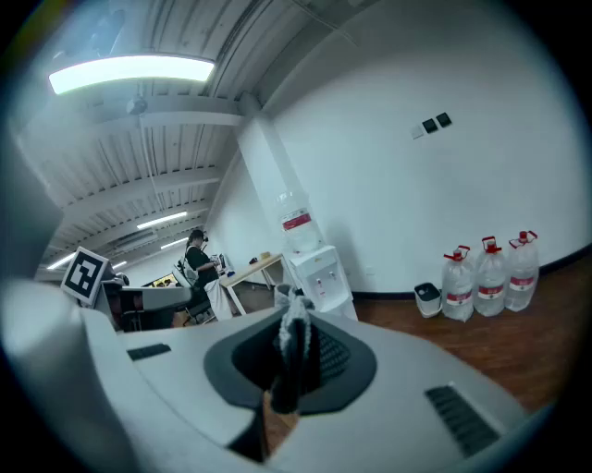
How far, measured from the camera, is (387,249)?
1.115m

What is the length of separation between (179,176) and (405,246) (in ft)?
11.611

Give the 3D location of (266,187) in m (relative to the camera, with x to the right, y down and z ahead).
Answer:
(-0.341, -0.541, 1.532)

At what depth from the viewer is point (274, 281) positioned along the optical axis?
2669 mm

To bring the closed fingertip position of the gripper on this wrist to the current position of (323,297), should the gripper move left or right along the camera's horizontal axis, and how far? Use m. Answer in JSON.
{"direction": "right", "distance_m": 0.193}

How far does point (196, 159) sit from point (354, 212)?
2.838 metres

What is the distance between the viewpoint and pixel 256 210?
2.236 meters

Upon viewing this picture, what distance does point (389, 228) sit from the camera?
1.047m

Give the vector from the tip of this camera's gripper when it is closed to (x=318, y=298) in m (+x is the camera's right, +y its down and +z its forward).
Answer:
(0.160, 0.391, 0.800)

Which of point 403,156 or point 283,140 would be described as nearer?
point 403,156

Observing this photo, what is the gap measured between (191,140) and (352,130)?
2.306 m

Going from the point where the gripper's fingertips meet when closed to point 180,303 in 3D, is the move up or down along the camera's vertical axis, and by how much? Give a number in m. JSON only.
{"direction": "down", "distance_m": 0.047}

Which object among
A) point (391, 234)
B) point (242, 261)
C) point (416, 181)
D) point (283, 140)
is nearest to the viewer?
point (416, 181)

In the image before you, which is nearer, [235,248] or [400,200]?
[400,200]

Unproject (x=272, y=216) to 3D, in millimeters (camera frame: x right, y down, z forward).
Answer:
(-289, -219, 1635)

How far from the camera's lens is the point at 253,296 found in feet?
9.145

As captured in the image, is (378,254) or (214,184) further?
(214,184)

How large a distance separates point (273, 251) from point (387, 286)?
170.7cm

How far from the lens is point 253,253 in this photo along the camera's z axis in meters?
2.830

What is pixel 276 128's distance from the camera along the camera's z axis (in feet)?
4.781

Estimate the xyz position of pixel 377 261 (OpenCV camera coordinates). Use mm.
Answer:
(776, 258, 1205)

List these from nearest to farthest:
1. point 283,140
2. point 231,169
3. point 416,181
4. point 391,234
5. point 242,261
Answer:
1. point 416,181
2. point 391,234
3. point 283,140
4. point 231,169
5. point 242,261

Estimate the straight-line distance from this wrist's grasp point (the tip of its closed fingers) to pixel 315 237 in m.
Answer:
0.861

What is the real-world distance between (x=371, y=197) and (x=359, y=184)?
0.153 m

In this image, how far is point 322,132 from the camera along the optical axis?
1139 millimetres

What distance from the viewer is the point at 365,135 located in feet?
2.994

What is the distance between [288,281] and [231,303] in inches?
38.31
